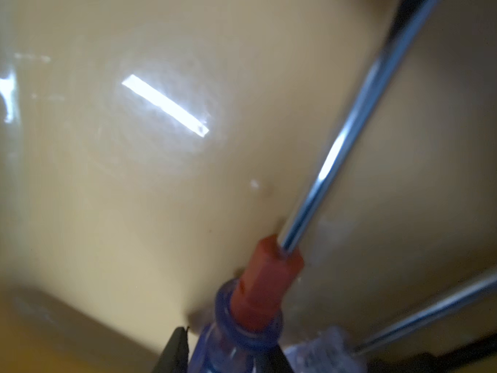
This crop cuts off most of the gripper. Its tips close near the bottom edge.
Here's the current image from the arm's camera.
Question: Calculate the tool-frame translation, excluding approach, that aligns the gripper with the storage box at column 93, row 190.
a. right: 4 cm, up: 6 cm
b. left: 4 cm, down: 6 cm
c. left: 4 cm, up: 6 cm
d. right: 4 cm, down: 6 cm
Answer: c.

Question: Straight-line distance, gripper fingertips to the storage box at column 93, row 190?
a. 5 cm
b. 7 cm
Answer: b.

